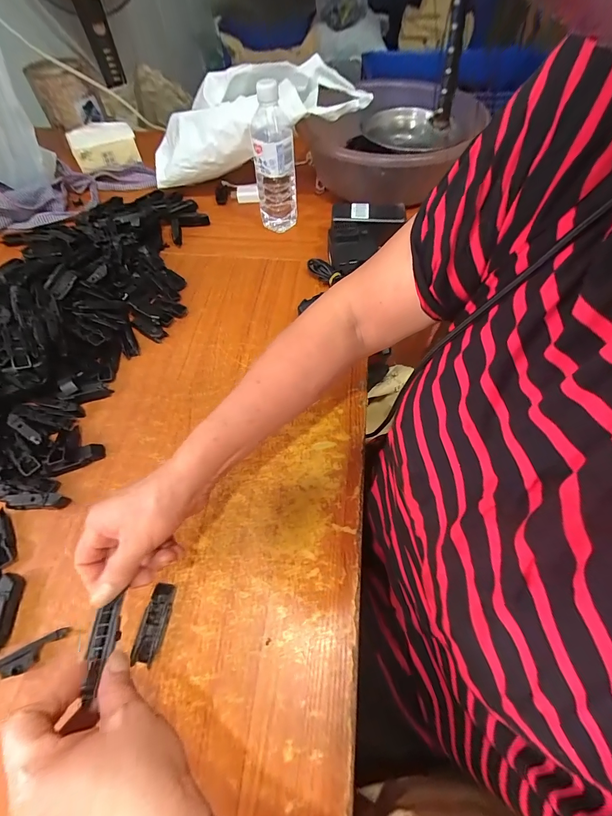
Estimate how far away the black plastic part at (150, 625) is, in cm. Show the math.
Edges: (167, 583), (142, 663)
True size ≈ 8.2 cm
Size in pixels = √((167 − 142)² + (663 − 583)²) = 84 px
Focal length ≈ 340 px
Distance from the camera = focal length × true size / size in pixels = 340 × 8.2 / 84 = 33.2 cm
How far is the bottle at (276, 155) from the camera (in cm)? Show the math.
Edges: (264, 78), (283, 232)
True size ≈ 26.5 cm
Size in pixels = √((283 − 264)² + (232 − 78)²) = 155 px
Distance from the camera = focal length × true size / size in pixels = 340 × 26.5 / 155 = 58.1 cm
